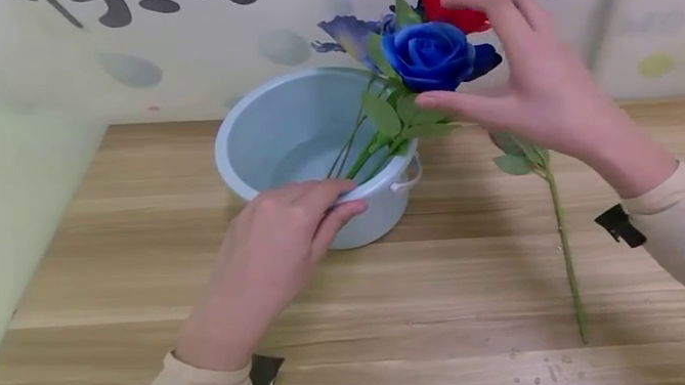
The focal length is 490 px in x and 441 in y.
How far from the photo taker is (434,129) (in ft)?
1.413

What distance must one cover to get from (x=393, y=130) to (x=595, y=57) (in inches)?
12.72

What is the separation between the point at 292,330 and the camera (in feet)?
1.801

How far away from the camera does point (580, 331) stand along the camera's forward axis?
0.483 meters

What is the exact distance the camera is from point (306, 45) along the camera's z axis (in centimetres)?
57.6

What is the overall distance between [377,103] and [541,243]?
27.2 cm

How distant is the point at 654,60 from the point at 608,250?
0.931 feet

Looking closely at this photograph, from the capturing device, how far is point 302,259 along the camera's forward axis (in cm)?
38.9

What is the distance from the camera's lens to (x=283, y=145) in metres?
0.576

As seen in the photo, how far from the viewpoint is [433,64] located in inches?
14.07

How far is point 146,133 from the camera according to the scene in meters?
0.753

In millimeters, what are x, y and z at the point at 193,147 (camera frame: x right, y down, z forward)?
(-195, -69, 720)

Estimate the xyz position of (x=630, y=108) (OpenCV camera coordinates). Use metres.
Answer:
(0.398, -0.126, 0.608)

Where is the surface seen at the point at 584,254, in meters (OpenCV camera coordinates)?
(0.270, 0.081, 0.517)

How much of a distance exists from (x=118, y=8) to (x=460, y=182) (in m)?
0.420

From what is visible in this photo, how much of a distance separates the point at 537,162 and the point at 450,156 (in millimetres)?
118

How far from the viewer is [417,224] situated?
1.922ft
